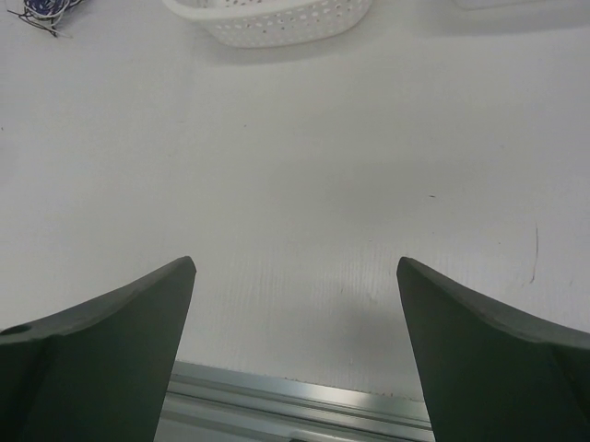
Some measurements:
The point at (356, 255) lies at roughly 34.2cm from the camera.
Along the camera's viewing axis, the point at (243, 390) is 34.9cm out.
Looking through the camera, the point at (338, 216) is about 35.4cm away.
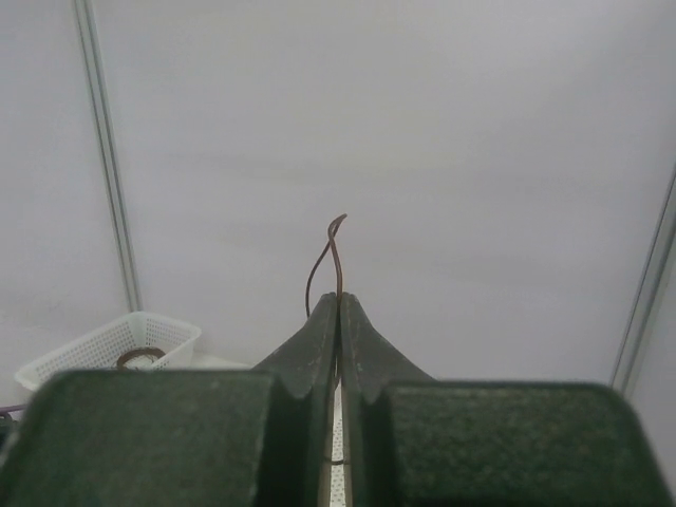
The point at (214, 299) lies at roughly 108.7cm from the camera.
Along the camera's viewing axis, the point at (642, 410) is 68.4cm out.
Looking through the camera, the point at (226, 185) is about 95.8cm away.
